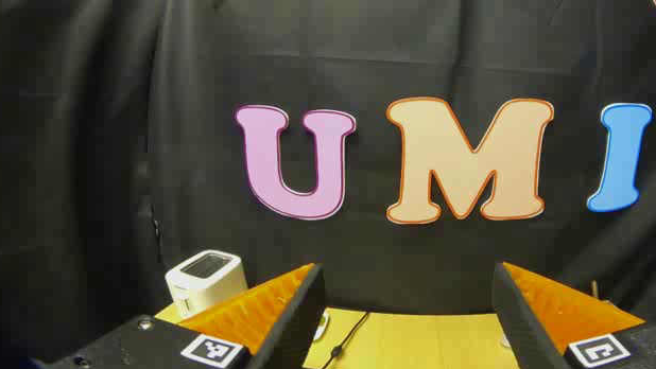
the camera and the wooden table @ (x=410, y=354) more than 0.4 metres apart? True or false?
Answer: True.
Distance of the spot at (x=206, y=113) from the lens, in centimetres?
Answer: About 85.4 centimetres.
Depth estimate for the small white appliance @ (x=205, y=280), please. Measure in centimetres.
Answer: About 75.0 centimetres.
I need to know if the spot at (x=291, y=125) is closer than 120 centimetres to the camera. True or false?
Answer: True.
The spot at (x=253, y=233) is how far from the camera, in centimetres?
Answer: About 89.5 centimetres.
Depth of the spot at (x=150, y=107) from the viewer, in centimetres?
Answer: About 91.0 centimetres.
